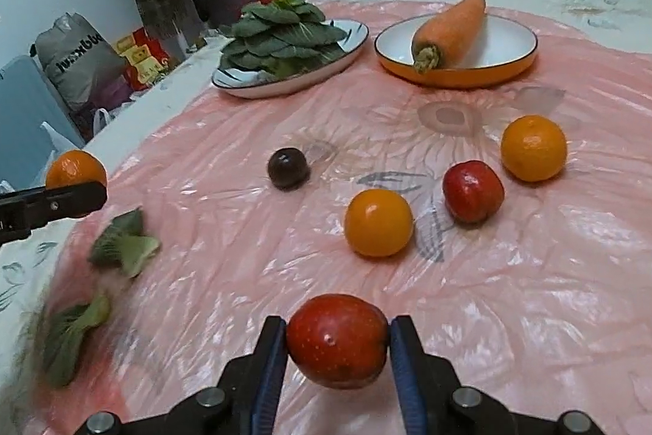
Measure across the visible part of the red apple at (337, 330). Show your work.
Actual span ≈ 3.0 cm
Edge pixels: (337, 293), (337, 389)
Span in pixels = 389 - 293 = 96 px
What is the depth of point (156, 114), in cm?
43.4
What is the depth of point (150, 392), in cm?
17.7
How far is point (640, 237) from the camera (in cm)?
16.2
